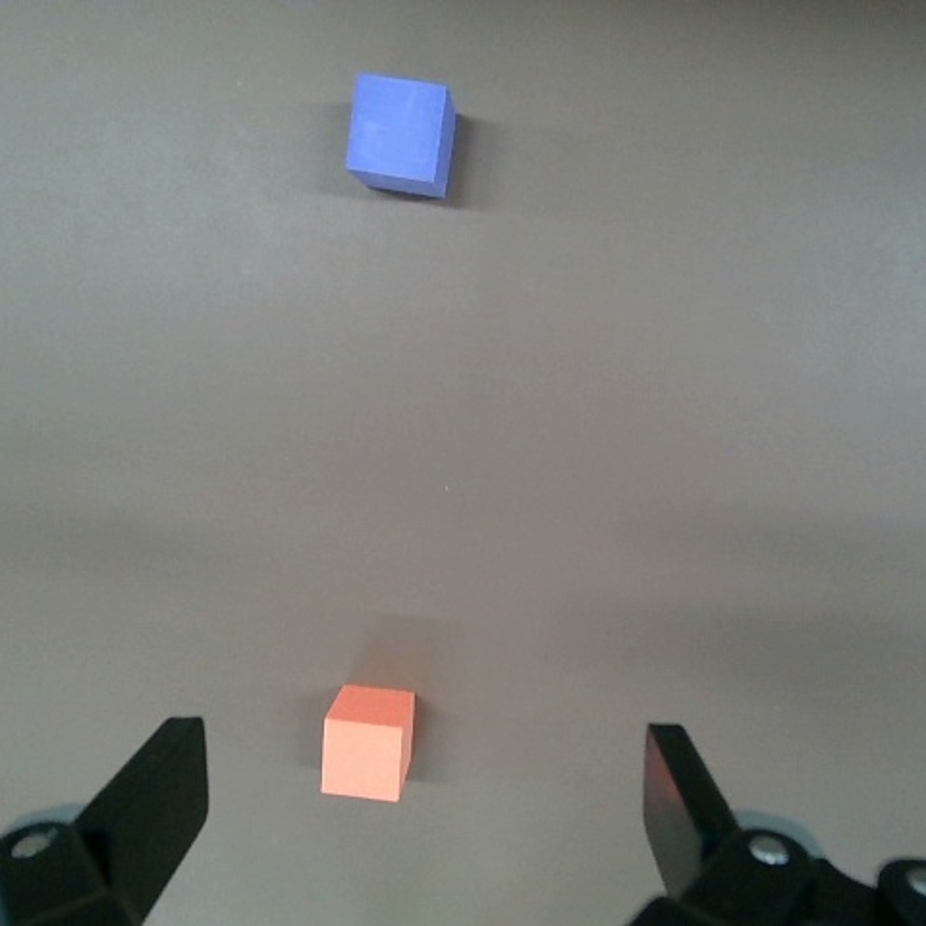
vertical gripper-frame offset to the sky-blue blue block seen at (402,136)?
up: 234 millimeters
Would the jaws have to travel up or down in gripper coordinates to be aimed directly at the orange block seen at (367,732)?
down
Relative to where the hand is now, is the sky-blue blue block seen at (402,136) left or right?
left
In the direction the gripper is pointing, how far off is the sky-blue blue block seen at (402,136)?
346 millimeters
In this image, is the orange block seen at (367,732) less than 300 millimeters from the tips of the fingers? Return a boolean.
false
